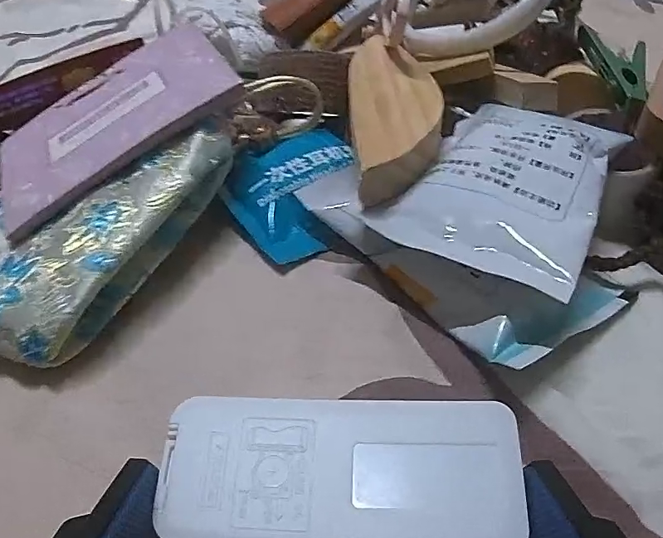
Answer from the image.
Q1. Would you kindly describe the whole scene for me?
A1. A gripper at the bottom of the view is holding a flat white plastic object above a beige and brown cloth. Beyond it is a cluttered pile that includes a lilac rectangular item, a shiny pouch with blue flowers, and several blue and white packets. Wooden pieces, cords and a green clip can be seen towards the back.

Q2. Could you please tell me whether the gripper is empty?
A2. No, it isn't empty.

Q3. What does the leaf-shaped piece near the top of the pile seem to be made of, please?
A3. It seems to be made of light-coloured wood with a visible grain.

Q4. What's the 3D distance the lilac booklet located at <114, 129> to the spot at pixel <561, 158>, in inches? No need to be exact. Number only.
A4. 6

